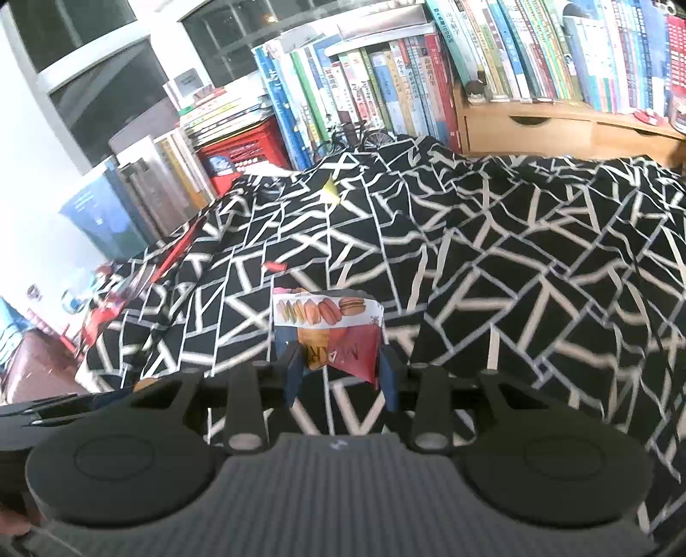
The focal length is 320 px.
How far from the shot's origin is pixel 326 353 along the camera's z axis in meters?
0.143

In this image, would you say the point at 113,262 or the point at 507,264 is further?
the point at 113,262

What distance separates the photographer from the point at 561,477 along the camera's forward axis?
39mm

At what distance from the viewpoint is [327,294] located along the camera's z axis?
5.89 inches

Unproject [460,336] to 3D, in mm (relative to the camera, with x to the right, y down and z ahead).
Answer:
(122, 63, 304)

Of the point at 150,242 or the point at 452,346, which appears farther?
the point at 150,242

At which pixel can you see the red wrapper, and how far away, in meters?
(274,266), 0.470 meters

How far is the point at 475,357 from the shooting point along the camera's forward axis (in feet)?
0.935

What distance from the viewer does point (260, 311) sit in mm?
422

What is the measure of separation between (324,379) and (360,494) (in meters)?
0.290

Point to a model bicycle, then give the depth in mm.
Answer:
(356, 136), 602 mm

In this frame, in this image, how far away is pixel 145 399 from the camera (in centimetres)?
6.9

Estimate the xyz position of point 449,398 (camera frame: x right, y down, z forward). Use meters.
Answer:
(0.027, 0.031, 0.072)

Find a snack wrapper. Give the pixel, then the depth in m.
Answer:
(328, 332), 0.144 m

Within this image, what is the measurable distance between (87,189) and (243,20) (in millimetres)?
658

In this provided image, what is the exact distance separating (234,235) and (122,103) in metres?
0.558

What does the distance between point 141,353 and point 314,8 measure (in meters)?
0.881

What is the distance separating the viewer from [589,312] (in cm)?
26.1

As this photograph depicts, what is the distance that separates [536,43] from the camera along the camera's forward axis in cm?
36.2

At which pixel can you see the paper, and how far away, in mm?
(330, 188), 537 mm

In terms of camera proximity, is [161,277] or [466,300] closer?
[466,300]
